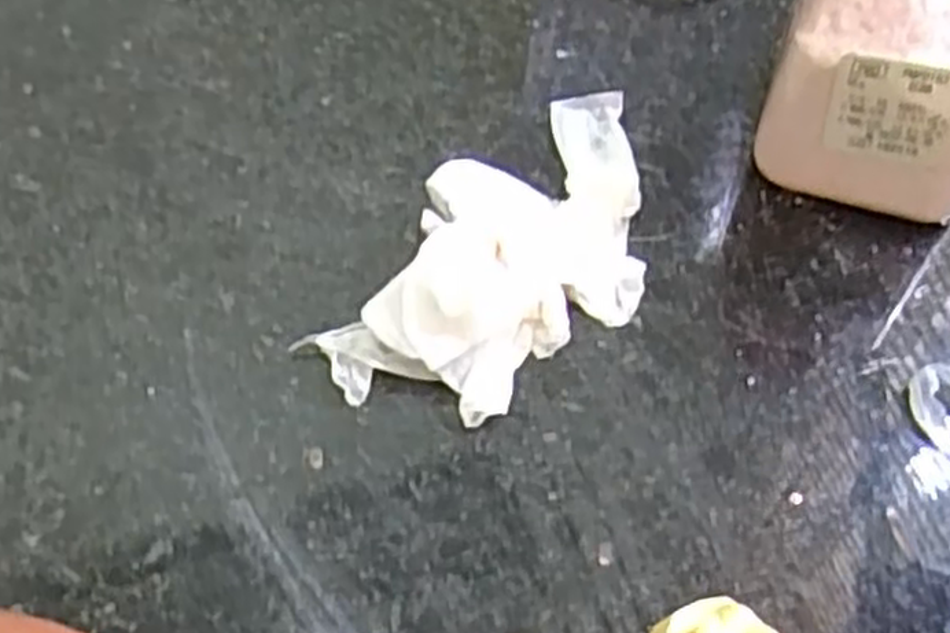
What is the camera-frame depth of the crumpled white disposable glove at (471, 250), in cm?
17.5
